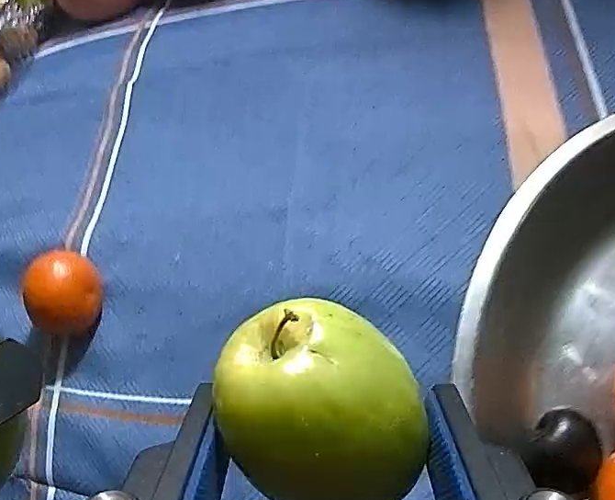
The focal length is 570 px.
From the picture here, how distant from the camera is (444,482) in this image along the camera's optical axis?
0.311 ft

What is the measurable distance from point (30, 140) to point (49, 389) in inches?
6.15

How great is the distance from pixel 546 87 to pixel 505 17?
5.2cm

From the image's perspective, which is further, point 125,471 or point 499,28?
point 499,28

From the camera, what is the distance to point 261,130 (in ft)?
0.85

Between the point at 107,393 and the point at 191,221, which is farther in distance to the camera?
the point at 191,221

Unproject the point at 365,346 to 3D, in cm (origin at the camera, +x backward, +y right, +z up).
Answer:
(-9.9, 1.0, -1.7)

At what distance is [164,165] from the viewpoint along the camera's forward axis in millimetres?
265

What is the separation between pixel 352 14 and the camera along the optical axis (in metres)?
0.28

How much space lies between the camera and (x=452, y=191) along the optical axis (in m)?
0.22

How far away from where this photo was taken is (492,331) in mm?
169

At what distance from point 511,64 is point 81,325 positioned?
226 mm

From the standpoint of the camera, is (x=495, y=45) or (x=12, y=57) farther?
(x=12, y=57)

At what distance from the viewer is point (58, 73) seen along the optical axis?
324mm

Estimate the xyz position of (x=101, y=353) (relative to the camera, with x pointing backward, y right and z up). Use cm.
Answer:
(-22.7, -8.8, -4.4)

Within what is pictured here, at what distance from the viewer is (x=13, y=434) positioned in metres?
0.14

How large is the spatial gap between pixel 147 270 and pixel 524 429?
0.544ft

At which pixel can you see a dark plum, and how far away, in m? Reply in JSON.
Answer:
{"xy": [563, 448], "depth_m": 0.153}
